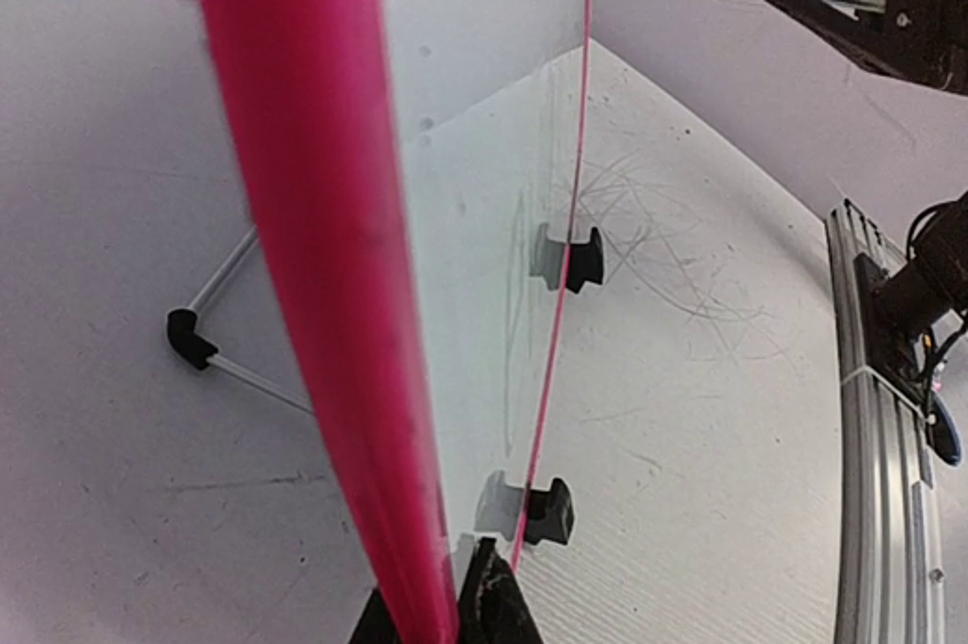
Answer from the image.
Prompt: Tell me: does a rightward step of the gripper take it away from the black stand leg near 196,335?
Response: Yep

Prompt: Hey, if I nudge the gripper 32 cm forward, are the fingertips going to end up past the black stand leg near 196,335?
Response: Yep

